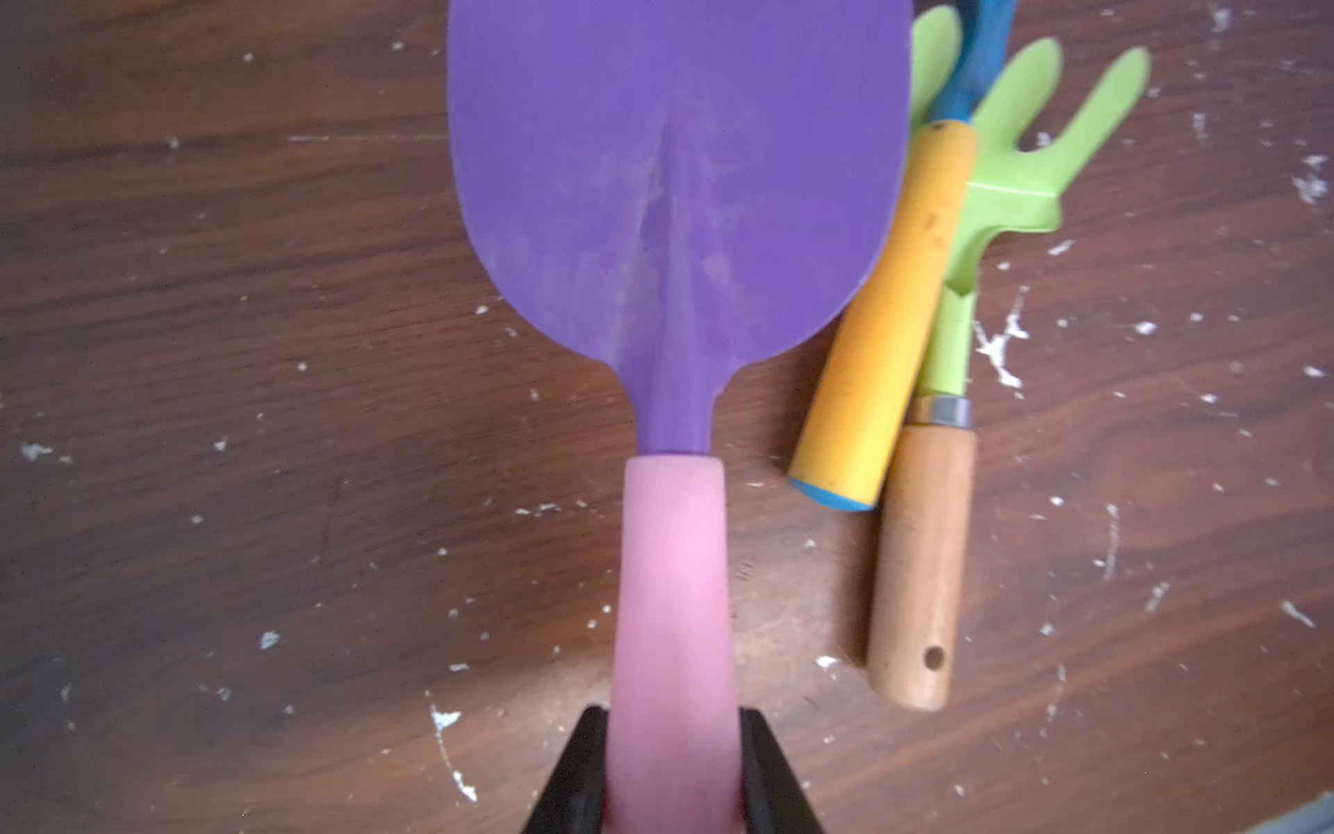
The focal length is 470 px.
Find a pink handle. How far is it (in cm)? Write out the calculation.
Location: (674, 725)
Opposite edges: (615, 644), (731, 644)
Span in the image = 731 − 615 = 116 px
Physical span ≈ 1.9 cm
Depth = focal length × physical span ÷ span in the image = 470 × 1.9 ÷ 116 = 7.7 cm
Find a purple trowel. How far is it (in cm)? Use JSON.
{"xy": [678, 143], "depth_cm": 9.0}
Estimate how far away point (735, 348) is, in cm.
9.3
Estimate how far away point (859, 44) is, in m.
0.084
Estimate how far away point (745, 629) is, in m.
0.153
